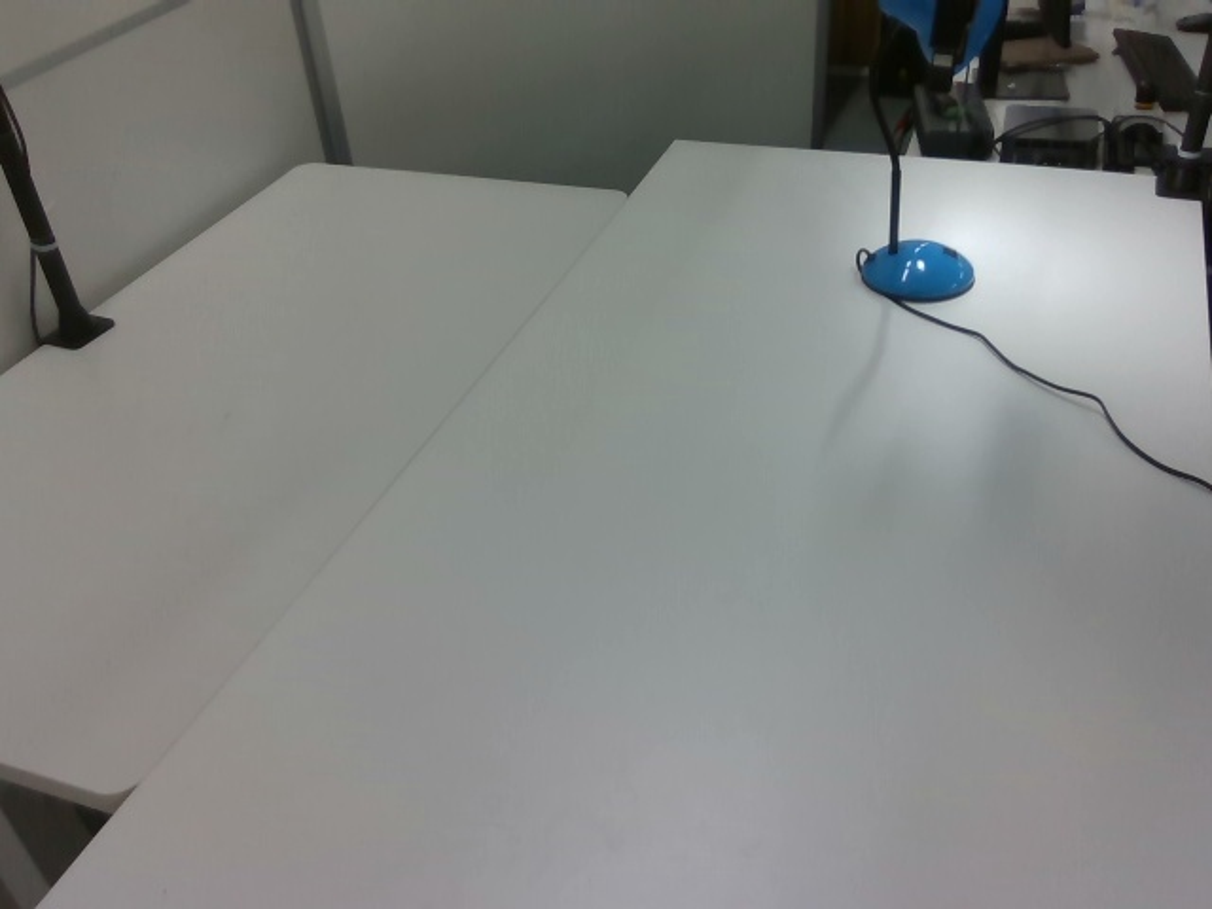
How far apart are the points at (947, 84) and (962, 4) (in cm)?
7.8
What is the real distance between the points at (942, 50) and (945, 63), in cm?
2.3
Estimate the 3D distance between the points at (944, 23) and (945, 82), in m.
0.051
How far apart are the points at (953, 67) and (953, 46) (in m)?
0.035
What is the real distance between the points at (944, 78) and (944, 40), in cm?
4.1
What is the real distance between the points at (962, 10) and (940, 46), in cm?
3.4
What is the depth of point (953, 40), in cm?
102.1
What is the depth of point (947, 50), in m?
1.027
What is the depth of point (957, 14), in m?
1.008
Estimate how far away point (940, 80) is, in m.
1.060
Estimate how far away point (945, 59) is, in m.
1.046
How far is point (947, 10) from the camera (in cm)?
101.0
